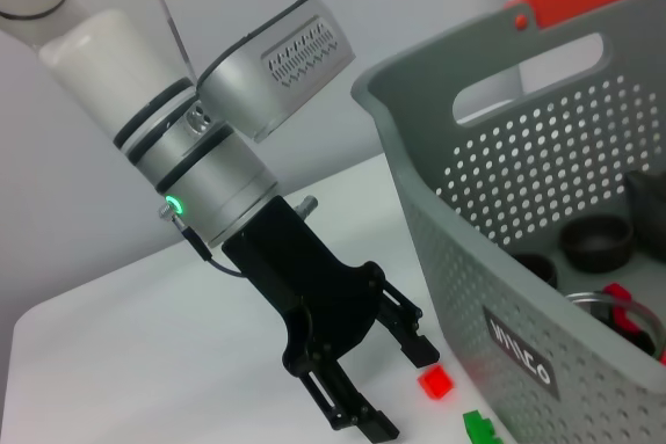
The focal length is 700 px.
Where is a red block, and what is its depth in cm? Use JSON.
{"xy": [434, 381], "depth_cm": 44.7}
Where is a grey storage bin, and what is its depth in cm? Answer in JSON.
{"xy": [550, 204], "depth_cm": 49.8}
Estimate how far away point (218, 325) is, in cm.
59.4
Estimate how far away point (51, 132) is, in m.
0.693
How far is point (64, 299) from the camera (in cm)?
72.4
